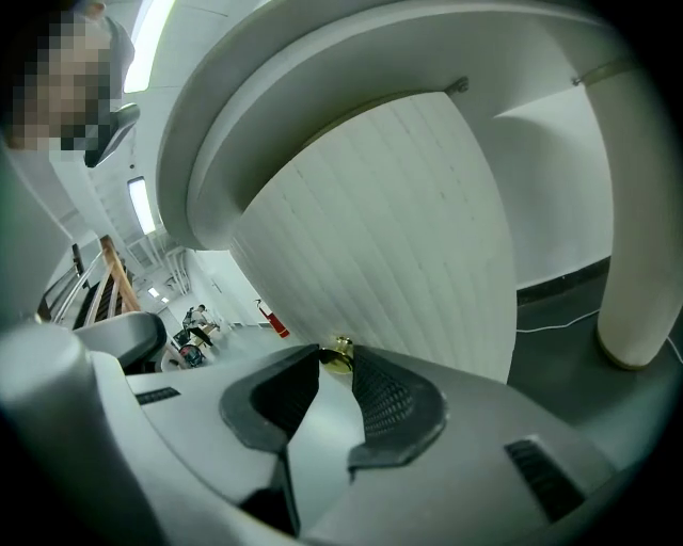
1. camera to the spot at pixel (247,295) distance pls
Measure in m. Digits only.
2.00
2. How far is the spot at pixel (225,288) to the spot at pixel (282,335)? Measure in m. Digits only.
1.62
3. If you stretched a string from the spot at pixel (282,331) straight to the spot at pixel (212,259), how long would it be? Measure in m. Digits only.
1.60
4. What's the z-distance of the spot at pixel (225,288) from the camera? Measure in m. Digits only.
2.42
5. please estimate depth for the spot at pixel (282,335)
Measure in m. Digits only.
1.61
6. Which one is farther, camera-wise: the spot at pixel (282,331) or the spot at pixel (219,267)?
spot at pixel (219,267)
